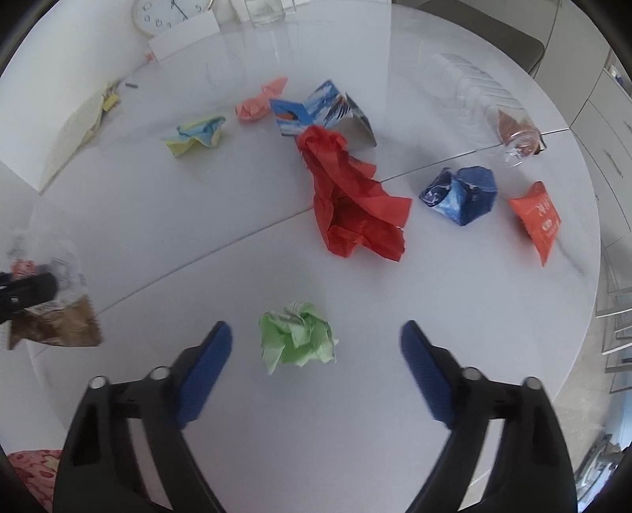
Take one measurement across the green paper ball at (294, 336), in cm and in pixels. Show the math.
Physical size ≈ 3.7 cm
Endpoints: (261, 343), (331, 329)
Size in pixels = sqrt((331 - 261)^2 + (343 - 329)^2) = 71 px
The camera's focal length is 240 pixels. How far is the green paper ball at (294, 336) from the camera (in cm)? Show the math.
Distance = focal length * physical size / size in pixels = 240 * 3.7 / 71 = 12.5 cm
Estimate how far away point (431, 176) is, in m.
0.166
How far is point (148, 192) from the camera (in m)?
0.199
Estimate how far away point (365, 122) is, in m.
0.152
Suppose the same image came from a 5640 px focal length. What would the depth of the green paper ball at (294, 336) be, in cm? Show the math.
Distance = focal length * physical size / size in pixels = 5640 * 3.7 / 71 = 293.9 cm
